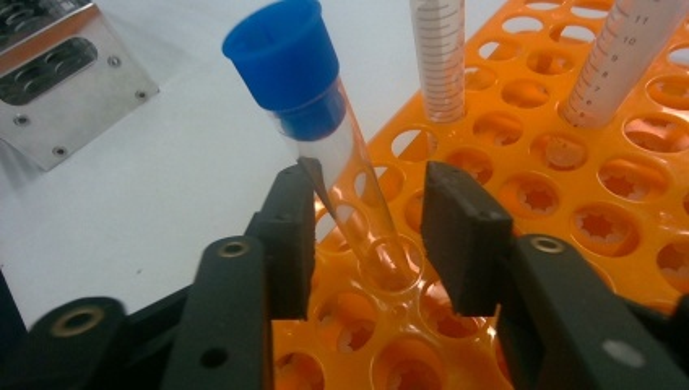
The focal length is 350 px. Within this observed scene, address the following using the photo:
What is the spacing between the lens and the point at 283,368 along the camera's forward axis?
10.3 cm

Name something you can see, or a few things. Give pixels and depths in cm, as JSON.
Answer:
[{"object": "blue-capped tube", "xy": [325, 137], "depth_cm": 6.4}, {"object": "orange rack", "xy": [571, 220], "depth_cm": 10.9}]

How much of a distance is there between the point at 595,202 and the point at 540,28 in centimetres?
10.9

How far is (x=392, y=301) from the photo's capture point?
0.105 m

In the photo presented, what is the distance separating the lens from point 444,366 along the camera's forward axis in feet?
0.304

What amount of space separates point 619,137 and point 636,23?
4.4 cm

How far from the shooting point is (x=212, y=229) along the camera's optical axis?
19.5 cm

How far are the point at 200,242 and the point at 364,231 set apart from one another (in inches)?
5.35

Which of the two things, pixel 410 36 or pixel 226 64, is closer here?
pixel 410 36

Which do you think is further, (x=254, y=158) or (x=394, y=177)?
(x=254, y=158)

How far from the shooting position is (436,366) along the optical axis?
0.095m

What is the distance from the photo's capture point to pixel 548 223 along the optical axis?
10.9cm

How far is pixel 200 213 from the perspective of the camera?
20.4 centimetres

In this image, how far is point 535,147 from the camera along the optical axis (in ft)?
0.420

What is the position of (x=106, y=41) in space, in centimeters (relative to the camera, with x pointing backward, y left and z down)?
(-24.4, 16.6, -10.7)

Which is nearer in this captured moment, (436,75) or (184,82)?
(436,75)

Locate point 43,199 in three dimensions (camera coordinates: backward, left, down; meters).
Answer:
(-0.239, 0.205, 0.003)

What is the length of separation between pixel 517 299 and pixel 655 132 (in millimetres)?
102
